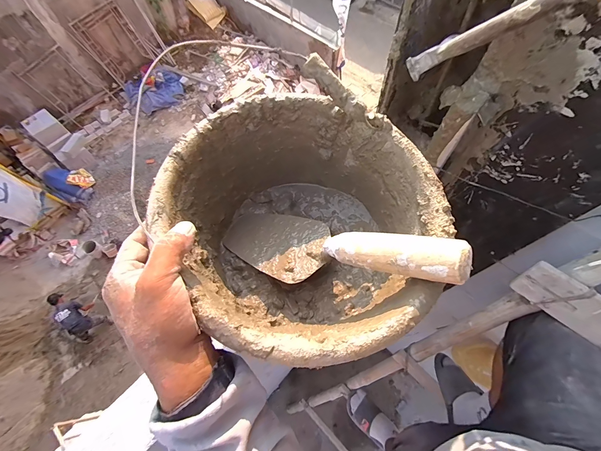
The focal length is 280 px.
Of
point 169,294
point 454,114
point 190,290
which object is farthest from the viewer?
point 454,114

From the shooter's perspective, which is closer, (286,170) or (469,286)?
(286,170)

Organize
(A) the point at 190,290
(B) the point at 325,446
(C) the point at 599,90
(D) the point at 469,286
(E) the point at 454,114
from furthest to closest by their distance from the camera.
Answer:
(B) the point at 325,446, (D) the point at 469,286, (E) the point at 454,114, (C) the point at 599,90, (A) the point at 190,290

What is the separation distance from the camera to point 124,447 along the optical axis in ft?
1.149

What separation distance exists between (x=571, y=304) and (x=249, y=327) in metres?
0.521

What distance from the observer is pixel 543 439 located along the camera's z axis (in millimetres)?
423

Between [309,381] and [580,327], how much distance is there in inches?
73.59

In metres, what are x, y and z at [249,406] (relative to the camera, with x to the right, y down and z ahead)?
(-0.041, 0.147, 0.229)

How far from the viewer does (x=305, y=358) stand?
0.210 metres

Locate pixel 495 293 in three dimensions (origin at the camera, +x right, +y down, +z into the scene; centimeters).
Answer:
(51.2, 17.7, 74.0)

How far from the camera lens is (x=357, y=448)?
6.025 ft

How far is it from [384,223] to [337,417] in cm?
202.9

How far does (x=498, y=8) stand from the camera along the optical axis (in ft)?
1.361

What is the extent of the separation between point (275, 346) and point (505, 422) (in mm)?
506

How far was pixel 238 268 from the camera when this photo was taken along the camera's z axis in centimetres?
36.0

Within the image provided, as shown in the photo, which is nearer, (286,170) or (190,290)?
(190,290)

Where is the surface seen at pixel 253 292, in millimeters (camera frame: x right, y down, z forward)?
(-58, 82, 347)

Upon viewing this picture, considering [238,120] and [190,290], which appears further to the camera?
[238,120]

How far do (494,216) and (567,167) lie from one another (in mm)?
160

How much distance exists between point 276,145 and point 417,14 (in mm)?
261

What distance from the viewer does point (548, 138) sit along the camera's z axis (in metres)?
0.392

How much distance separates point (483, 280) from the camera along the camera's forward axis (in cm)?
73.9

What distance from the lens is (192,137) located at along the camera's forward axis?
0.302 metres
